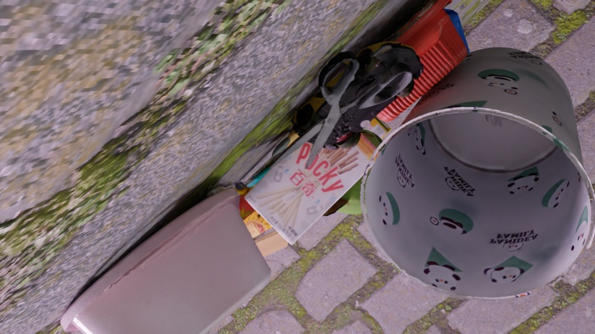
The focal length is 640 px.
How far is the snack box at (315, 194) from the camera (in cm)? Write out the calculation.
Endpoints: (271, 225), (367, 135)
Physical span ~ 15.8 cm
Span in pixels = sqrt((367 - 271)**2 + (225 - 135)**2) = 132 px
Distance from the camera = focal length * physical span / span in pixels = 640 * 15.8 / 132 = 76.6 cm
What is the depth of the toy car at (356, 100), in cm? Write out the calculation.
Endpoints: (299, 138), (404, 45)
Physical span ~ 14.4 cm
Span in pixels = sqrt((404 - 299)**2 + (138 - 45)**2) = 140 px
Distance from the camera = focal length * physical span / span in pixels = 640 * 14.4 / 140 = 65.8 cm
